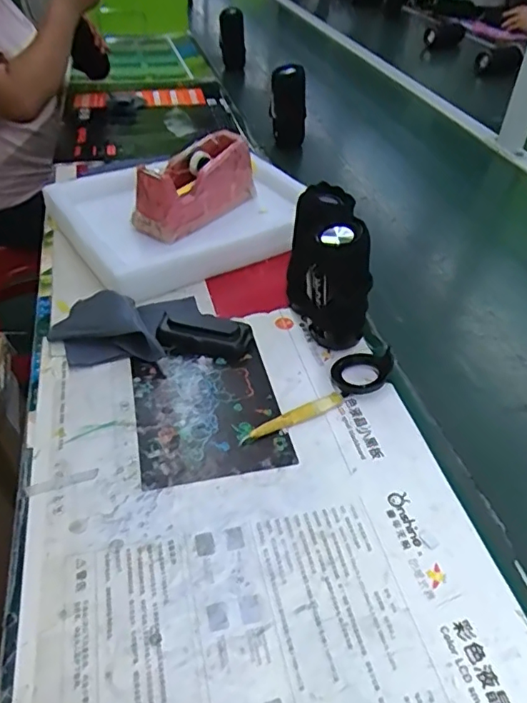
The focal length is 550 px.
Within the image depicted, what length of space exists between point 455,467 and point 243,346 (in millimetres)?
261

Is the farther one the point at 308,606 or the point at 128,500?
the point at 128,500

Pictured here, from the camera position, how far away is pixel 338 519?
0.471 metres

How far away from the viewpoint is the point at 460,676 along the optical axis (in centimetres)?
38.2

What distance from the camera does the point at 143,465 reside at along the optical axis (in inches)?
20.09

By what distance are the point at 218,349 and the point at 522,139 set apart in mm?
924

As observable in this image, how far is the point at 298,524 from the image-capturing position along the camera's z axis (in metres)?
0.468

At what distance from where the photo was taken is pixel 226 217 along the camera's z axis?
84.3 centimetres

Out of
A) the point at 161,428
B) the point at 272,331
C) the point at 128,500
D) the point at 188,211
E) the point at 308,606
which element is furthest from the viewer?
the point at 188,211

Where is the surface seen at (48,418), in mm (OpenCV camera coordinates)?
(-215, 67, 548)

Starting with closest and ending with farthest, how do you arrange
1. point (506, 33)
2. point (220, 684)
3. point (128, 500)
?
point (220, 684)
point (128, 500)
point (506, 33)

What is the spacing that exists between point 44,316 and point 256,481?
0.364 meters

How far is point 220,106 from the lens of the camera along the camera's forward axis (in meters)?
1.290

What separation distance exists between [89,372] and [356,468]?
0.998 ft

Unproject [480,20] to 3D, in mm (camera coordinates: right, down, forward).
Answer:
(903, -1378, 2274)

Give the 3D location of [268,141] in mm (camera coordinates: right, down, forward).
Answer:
(11, -448, 1167)

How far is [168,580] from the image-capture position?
428 millimetres

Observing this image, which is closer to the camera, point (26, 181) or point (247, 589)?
point (247, 589)

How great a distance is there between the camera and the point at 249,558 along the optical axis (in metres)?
0.444

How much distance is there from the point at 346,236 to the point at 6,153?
1.098 meters

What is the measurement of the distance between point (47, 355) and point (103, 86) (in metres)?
1.080

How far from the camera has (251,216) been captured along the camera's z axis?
86.4 cm

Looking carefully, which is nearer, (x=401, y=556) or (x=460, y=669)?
(x=460, y=669)
